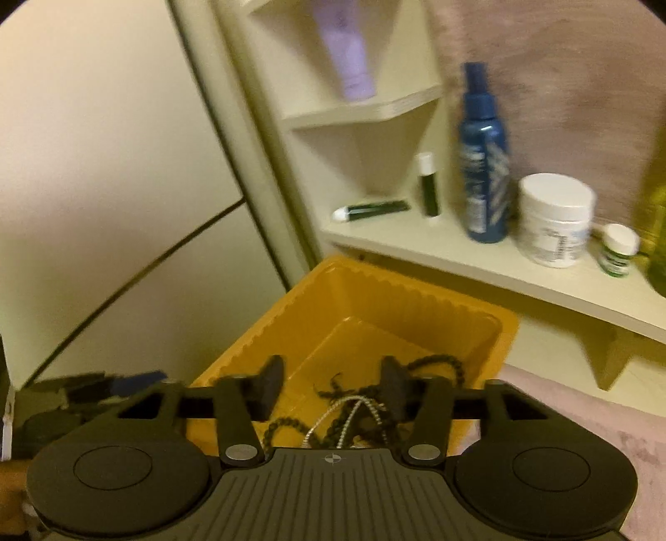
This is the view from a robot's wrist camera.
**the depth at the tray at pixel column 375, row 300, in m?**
0.292

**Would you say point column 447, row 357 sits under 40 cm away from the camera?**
yes

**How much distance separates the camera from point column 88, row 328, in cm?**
36.0

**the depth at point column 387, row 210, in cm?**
29.8

